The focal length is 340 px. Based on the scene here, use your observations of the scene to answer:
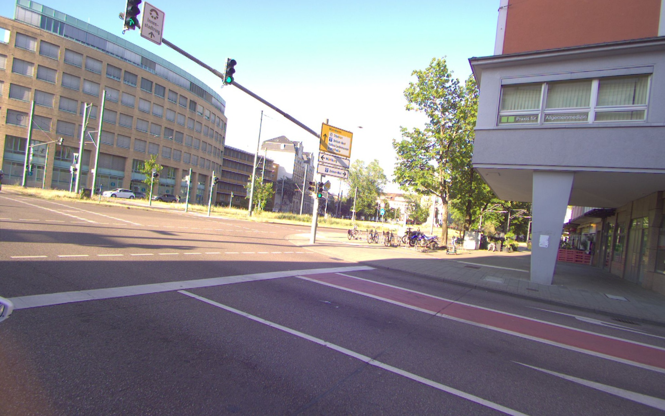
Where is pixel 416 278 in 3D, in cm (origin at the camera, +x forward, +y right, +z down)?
(1143, 276, 196)

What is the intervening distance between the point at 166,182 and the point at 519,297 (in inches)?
2781

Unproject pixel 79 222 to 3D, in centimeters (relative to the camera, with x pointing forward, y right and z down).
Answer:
(1259, -937, 18)

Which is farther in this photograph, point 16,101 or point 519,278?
point 16,101

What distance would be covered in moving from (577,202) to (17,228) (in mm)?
26247

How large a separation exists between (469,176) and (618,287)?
22663mm

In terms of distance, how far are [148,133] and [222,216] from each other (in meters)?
42.4

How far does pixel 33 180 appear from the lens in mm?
51029

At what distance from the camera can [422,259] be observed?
17.1m

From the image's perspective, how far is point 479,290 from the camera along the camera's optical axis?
35.0ft

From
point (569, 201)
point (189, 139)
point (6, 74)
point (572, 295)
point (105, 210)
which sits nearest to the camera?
point (572, 295)

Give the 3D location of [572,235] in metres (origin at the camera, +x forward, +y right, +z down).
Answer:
(41.25, 28.81, 2.09)

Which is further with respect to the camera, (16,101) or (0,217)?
(16,101)

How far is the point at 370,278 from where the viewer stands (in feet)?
32.2

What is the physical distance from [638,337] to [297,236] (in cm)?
1689

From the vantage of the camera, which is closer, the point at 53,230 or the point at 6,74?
the point at 53,230

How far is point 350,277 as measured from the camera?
937 centimetres

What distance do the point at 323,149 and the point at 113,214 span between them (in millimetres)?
11461

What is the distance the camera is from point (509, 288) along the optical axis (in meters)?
10.8

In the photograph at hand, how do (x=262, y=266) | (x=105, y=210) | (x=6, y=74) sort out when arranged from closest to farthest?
(x=262, y=266) < (x=105, y=210) < (x=6, y=74)

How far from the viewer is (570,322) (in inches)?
297

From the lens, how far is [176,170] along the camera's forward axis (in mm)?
70232

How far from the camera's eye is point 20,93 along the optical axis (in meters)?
48.9
